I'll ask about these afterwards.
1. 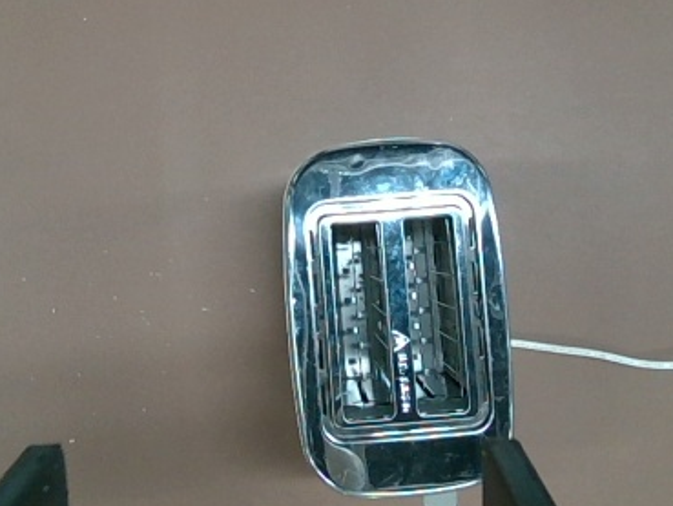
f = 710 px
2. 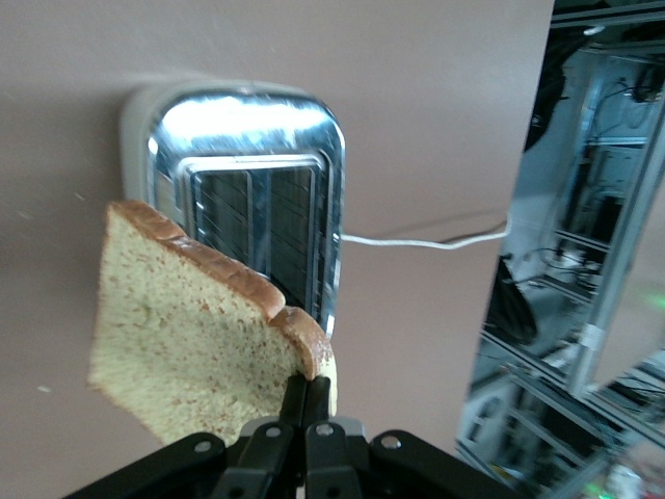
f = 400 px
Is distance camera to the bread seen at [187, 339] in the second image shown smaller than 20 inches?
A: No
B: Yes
B: Yes
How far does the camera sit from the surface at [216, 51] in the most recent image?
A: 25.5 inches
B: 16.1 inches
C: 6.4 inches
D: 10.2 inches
B: 16.1 inches
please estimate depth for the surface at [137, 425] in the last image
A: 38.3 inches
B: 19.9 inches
B: 19.9 inches
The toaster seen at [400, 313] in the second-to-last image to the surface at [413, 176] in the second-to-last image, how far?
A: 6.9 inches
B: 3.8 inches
B: 3.8 inches
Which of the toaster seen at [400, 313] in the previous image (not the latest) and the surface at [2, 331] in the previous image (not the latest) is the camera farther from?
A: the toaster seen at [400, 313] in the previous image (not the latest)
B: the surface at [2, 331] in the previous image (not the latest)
B: the surface at [2, 331] in the previous image (not the latest)
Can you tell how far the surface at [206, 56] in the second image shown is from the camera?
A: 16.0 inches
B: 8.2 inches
A: 16.0 inches
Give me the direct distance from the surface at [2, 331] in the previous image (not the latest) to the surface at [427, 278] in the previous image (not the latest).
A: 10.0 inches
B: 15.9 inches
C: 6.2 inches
B: 15.9 inches
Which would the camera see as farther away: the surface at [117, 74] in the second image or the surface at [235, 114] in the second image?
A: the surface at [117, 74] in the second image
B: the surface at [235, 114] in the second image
A: the surface at [117, 74] in the second image
